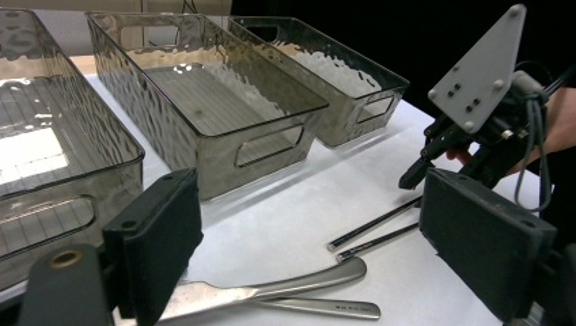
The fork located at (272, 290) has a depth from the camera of 0.221 m.
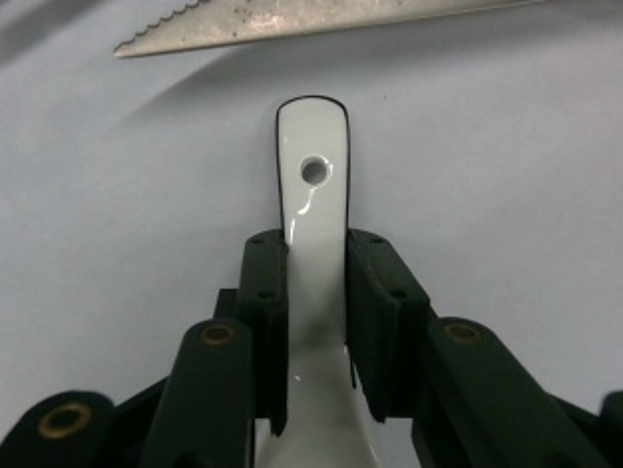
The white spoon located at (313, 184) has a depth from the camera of 0.090 m.
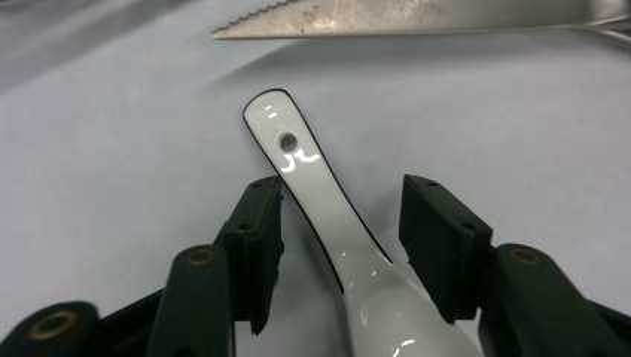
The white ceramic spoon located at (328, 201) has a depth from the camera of 0.111 m.
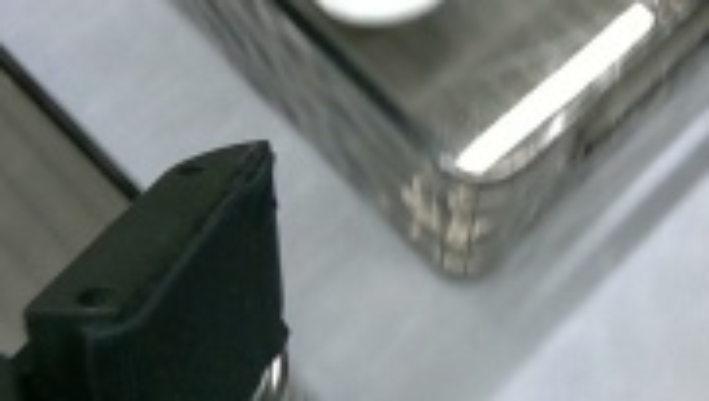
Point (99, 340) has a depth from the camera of 0.068 m.
